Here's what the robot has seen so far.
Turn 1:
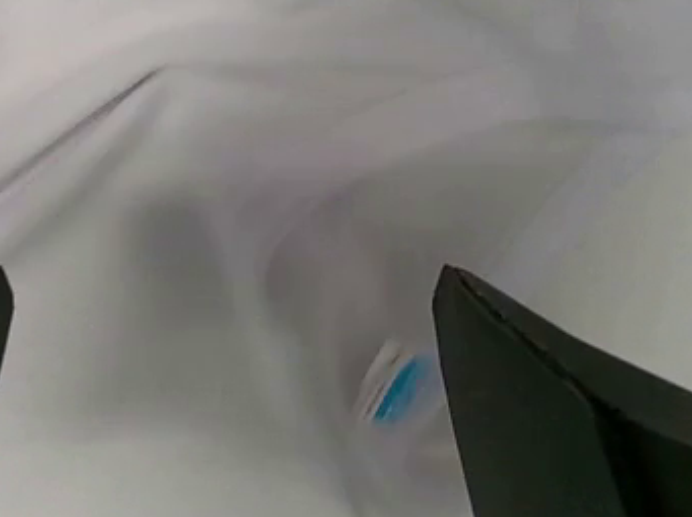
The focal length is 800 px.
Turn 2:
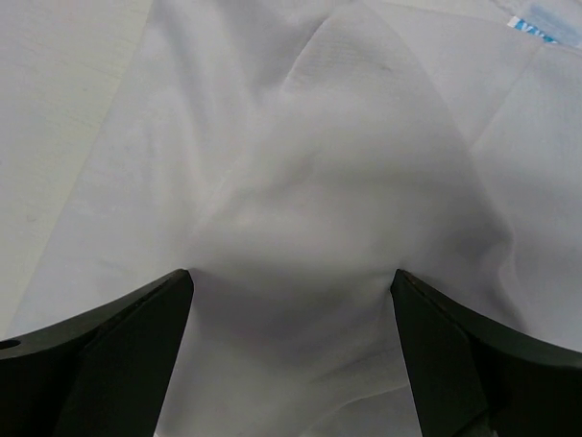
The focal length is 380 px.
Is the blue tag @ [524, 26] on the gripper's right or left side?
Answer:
I'd say right.
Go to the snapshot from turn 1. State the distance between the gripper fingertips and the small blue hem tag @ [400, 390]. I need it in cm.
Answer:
About 7.9 cm.
